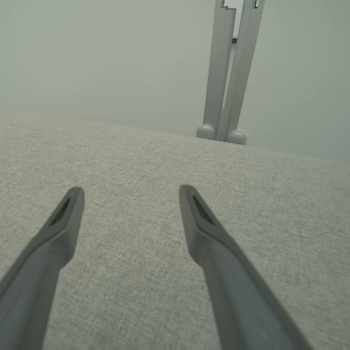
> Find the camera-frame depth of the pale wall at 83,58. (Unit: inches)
22.4 in.
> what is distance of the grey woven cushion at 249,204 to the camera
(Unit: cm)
19.4 cm.
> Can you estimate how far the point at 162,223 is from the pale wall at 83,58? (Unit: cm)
56.0 cm.
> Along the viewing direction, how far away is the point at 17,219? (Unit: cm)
16.2 cm.
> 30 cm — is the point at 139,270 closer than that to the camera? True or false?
True.
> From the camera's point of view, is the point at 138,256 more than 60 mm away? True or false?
True.
